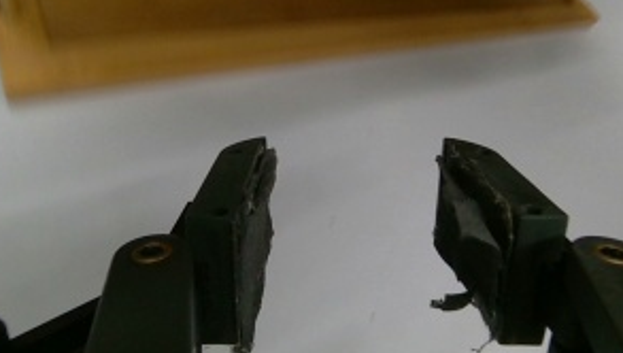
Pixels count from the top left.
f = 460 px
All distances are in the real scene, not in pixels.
Q1. What's the spatial distance between pixel (396, 149) and pixel (135, 281)?
A1. 21.7cm

Q2. what's the gap in depth from pixel (541, 349) to pixel (468, 13)
A2. 10.2cm

Q3. What distance separates pixel (541, 349) from pixel (322, 77)?
A3. 18.9cm

